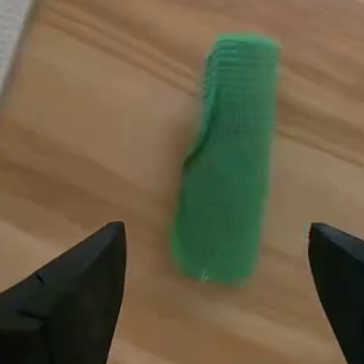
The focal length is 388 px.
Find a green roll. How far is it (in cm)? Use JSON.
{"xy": [228, 160], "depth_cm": 15.5}
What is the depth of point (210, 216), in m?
0.16
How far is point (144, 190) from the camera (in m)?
0.19
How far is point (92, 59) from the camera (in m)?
0.18
